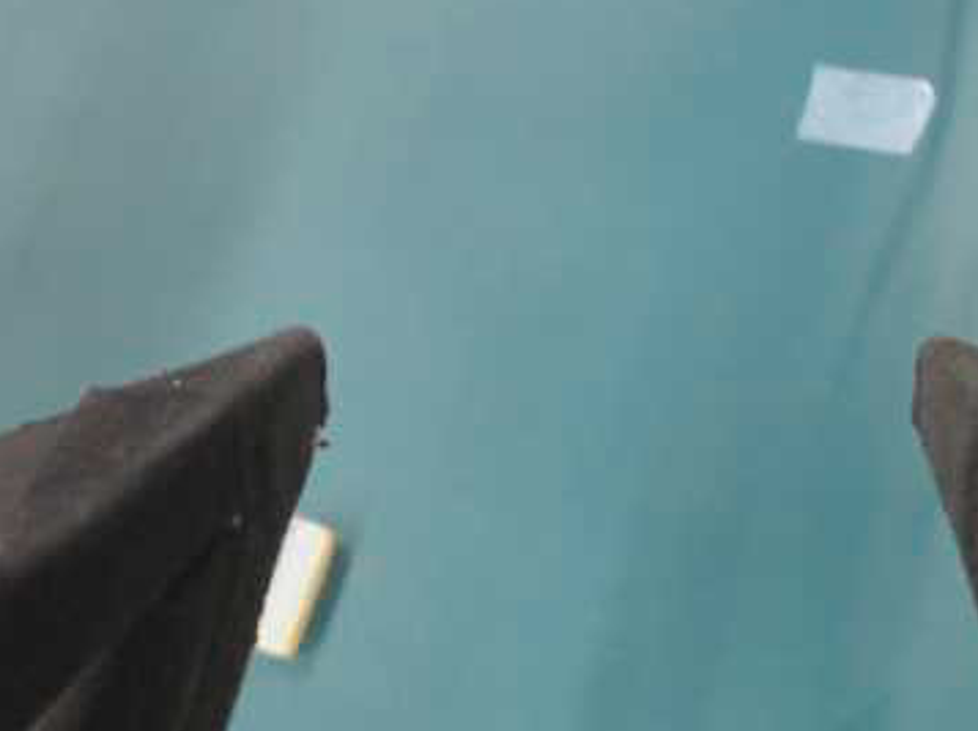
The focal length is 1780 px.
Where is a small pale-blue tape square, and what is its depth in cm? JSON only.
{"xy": [867, 113], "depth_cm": 38.0}
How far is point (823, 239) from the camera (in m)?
0.371
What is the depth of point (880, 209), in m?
0.374
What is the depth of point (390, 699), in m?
0.334
